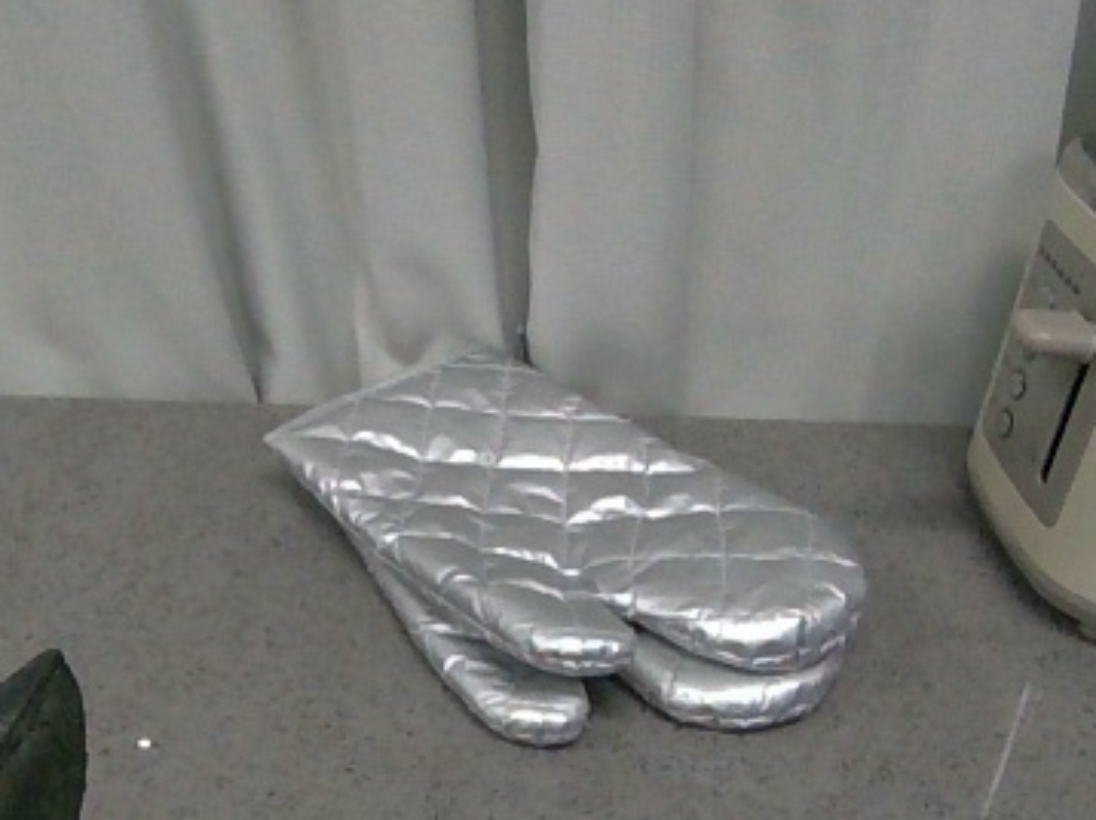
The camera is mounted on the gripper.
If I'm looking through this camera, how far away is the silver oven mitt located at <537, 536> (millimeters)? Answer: 537 mm
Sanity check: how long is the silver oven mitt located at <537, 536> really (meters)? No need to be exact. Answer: 0.28 m
